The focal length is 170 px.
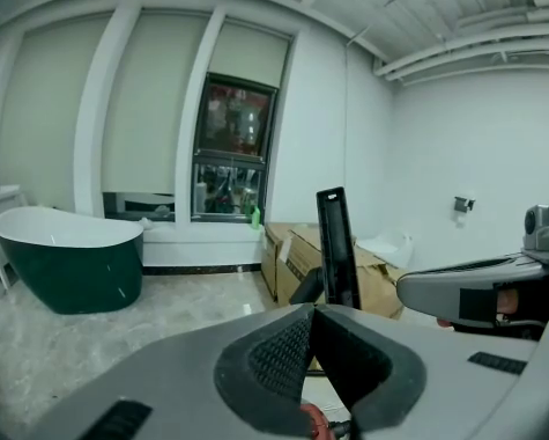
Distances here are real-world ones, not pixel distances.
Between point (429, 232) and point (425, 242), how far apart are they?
4.76 inches

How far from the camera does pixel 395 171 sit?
69.93 inches

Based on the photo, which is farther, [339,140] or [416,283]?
[339,140]

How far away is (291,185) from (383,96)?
171.8 cm

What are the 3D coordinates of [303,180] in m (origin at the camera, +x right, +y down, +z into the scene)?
(0.273, -0.390, 1.655)

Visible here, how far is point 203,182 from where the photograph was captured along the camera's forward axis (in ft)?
5.633

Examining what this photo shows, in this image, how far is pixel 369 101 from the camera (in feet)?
5.349

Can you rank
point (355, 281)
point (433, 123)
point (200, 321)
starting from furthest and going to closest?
point (433, 123) > point (200, 321) > point (355, 281)

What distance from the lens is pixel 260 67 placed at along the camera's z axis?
145.1cm

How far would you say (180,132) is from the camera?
1.293 meters

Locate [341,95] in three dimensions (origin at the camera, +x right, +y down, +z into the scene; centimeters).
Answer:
(65.9, -134.6, 153.5)

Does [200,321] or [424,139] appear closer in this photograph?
[200,321]

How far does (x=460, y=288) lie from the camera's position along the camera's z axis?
0.202ft

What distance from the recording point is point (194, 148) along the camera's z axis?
1.583 meters

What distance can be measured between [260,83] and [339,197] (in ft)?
6.093

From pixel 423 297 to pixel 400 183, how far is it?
2205mm

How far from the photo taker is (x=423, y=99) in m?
1.341

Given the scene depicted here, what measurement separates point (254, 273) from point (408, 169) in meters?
2.087

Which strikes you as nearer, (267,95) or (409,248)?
(409,248)

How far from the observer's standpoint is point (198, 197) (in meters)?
1.747

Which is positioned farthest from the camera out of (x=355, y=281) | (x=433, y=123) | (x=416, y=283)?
(x=433, y=123)

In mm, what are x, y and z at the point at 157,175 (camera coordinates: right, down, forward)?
(-1041, -381, 1442)

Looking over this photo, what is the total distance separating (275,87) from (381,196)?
1800 millimetres
